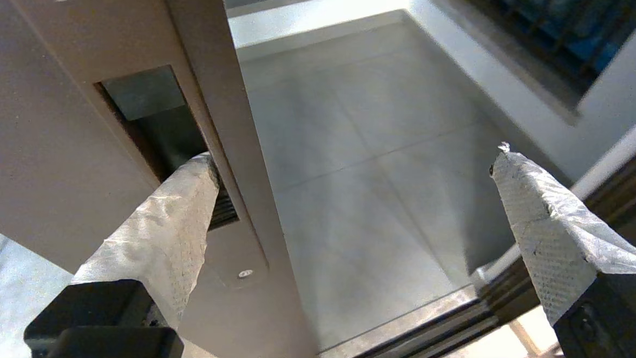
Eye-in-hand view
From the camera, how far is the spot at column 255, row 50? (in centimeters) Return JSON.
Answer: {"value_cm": 181.0}
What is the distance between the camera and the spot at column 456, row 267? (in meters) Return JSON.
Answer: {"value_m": 1.189}
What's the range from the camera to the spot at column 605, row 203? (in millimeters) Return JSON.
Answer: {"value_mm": 607}
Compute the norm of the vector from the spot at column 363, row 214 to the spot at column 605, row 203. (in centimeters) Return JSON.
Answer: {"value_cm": 79.0}
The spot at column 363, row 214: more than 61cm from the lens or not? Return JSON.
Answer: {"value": true}
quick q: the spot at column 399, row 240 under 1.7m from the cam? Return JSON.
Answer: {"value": true}
